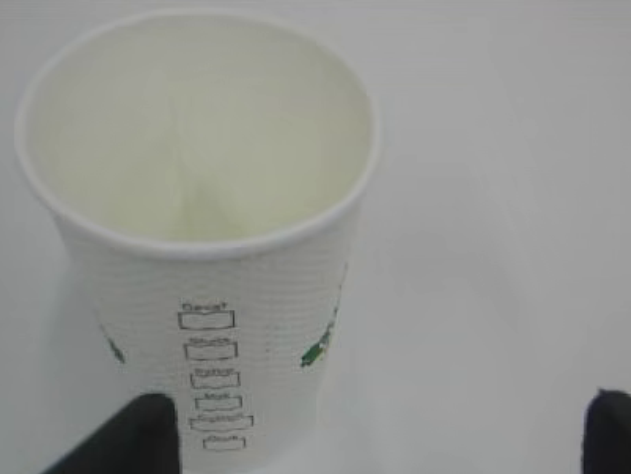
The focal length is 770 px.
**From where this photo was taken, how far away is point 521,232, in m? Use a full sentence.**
In this image, the depth of point 521,232 is roughly 0.327 m.

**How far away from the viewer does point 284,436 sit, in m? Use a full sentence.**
The estimated depth of point 284,436 from the camera is 0.238 m.

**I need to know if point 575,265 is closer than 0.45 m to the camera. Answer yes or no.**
Yes

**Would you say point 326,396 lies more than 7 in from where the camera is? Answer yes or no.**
Yes

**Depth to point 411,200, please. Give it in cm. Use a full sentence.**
Point 411,200 appears at a camera distance of 33.9 cm.

